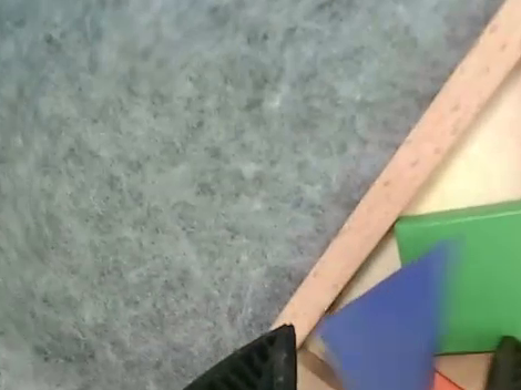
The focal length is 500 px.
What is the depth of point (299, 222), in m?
0.148
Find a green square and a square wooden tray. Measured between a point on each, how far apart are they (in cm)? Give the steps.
Green square: pixel (490, 275), depth ≈ 12.8 cm
Square wooden tray: pixel (414, 165), depth ≈ 12.8 cm
Difference across the image ≈ 3.4 cm
Depth difference = 12.8 − 12.8 = 0.0 cm
Straight-line distance = √(difference across the image² + depth difference²) = √(3.4² + 0.0²) = 3.4 cm
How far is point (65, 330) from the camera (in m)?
0.185
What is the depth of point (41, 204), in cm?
17.0
